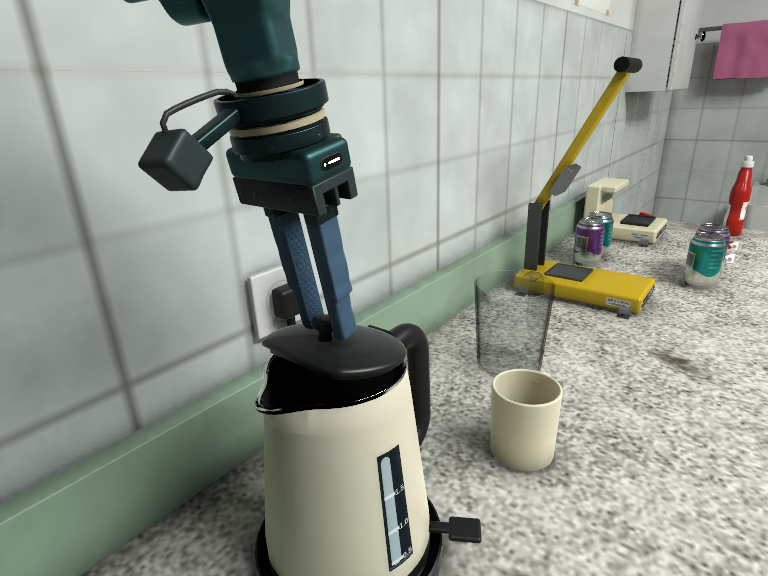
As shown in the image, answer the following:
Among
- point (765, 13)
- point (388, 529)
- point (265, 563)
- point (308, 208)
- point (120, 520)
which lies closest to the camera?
point (308, 208)

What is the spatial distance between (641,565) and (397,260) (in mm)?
536

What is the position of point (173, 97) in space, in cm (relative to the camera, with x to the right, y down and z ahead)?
(-20.7, -18.7, 47.7)

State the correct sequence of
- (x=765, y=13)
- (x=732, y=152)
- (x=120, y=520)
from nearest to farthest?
(x=120, y=520) < (x=765, y=13) < (x=732, y=152)

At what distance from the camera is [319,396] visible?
48.9 cm

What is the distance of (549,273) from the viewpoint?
1058 millimetres

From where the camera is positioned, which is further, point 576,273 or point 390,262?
point 576,273

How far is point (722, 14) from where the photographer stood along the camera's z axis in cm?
227.3

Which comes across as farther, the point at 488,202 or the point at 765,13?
the point at 765,13

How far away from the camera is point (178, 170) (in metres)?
0.245

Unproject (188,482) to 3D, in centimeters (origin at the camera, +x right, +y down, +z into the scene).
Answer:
(-21.9, 21.8, 54.5)

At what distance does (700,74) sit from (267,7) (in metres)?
2.822

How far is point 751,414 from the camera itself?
65.7 cm

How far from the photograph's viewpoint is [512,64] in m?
1.030

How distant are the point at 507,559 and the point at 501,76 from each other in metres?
0.887

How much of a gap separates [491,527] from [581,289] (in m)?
0.625

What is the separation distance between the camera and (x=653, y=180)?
2.555 m

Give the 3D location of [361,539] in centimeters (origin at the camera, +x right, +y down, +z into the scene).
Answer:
(-1.8, 20.0, 38.5)

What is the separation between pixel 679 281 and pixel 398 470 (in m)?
0.993

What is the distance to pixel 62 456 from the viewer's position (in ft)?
1.514

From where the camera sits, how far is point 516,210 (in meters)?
1.202

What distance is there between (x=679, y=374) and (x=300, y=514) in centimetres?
64.4

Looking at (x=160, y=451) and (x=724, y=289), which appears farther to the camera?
(x=724, y=289)
